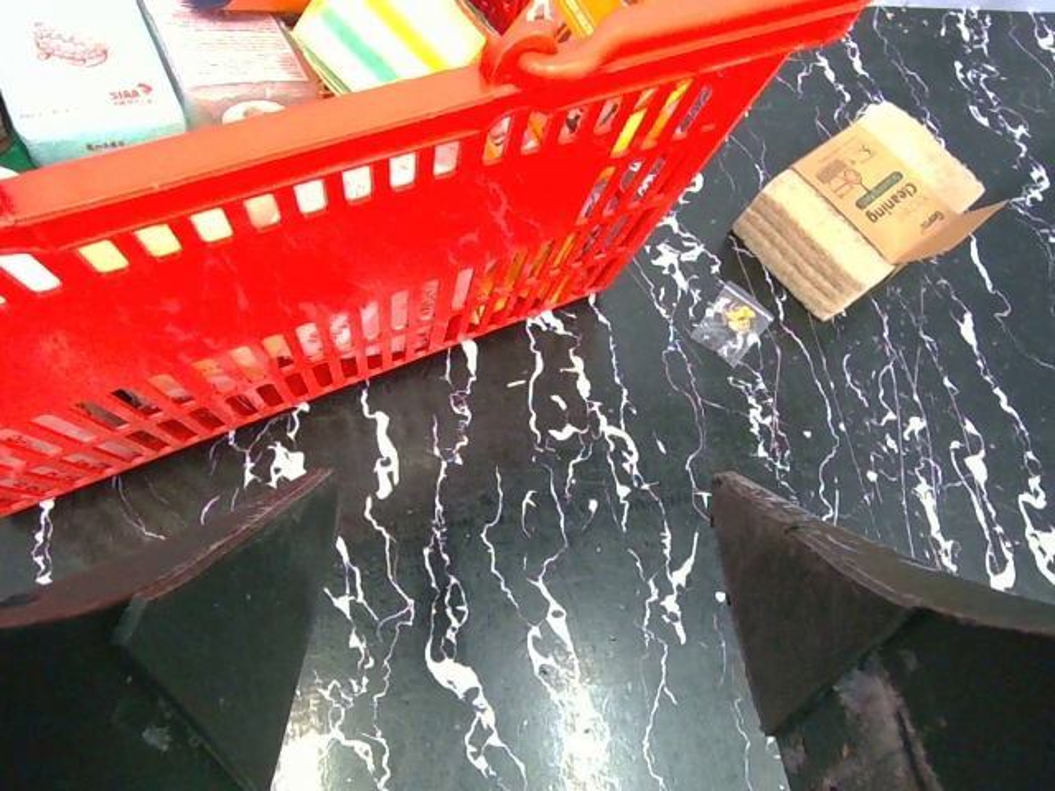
- I'd like the distance from the camera to the small plastic bag at 731,328. (in cm) Number only.
= 43.3
- How wide does the hand have to open to take the small plastic bag at 731,328 in cm? Number only.
= 4.1
- what's the real distance the small printed cardboard box at 877,201 to the small plastic bag at 731,328
(in cm) Number only.
= 13.6
- Tell me if the small printed cardboard box at 877,201 is wider than 14 centimeters.
= No
- What's the depth of the small printed cardboard box at 877,201 in this frame in cm? Number only.
= 43.8
